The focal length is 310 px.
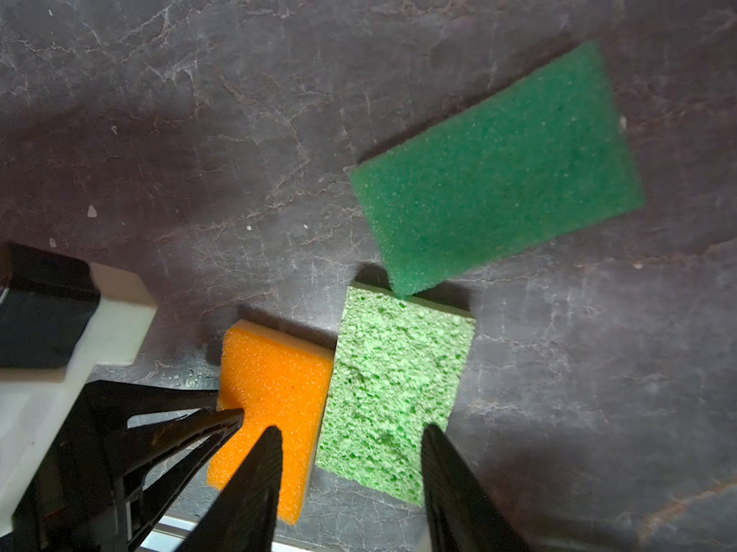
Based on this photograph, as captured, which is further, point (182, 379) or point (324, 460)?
point (182, 379)

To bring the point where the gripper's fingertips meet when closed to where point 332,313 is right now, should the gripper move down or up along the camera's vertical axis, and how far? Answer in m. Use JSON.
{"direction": "up", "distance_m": 0.027}

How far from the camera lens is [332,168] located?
17.8cm

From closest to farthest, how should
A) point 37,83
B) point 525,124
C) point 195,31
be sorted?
point 525,124 → point 195,31 → point 37,83

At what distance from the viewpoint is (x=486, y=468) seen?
0.656 feet

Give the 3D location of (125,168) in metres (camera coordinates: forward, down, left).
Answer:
(0.199, -0.069, 0.167)

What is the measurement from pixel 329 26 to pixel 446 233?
12.2 cm

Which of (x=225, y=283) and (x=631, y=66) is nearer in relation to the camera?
(x=631, y=66)

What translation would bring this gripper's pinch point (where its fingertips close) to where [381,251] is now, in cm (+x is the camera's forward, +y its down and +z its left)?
(7.0, -6.1, -1.3)

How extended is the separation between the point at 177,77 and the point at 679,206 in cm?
28.0

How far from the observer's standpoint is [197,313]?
212 mm

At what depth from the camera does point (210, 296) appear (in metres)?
0.21

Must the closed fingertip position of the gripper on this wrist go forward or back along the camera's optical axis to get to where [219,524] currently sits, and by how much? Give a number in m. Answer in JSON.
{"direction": "back", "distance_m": 0.036}

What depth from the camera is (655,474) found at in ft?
0.61

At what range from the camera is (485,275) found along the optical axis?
0.18 meters

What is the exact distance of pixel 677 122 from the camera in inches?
5.96

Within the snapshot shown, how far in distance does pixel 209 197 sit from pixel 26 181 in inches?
6.25

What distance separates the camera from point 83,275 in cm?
10.6

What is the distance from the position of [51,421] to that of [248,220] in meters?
0.13

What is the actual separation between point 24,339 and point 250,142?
0.14 m

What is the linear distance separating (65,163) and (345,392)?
0.813 feet

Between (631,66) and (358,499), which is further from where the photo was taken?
(358,499)

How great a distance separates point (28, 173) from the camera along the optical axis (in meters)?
0.21

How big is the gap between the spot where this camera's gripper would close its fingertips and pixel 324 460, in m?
0.12

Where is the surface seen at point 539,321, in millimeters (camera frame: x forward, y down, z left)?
(178, 23, -93)

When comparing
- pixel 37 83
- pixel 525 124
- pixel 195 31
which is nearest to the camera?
pixel 525 124

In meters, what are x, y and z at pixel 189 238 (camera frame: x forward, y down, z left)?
(0.202, -0.024, 0.123)
